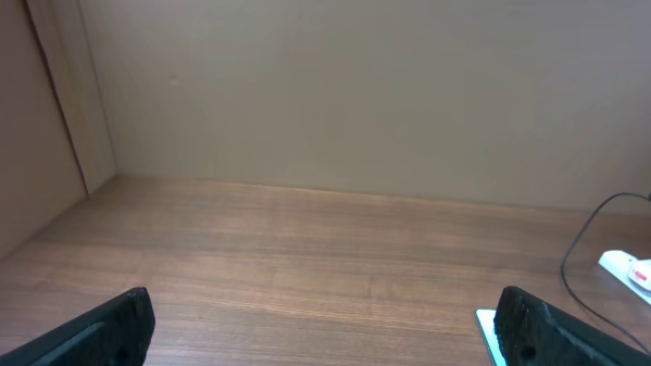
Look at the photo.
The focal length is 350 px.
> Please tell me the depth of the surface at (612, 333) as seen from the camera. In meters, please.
It's about 0.524 m away.
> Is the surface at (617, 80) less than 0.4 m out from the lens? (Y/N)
N
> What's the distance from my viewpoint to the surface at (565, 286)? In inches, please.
Around 23.9 in.
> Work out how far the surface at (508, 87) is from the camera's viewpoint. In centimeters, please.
It's about 71.1 cm away.
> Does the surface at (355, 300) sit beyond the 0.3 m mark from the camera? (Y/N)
Y
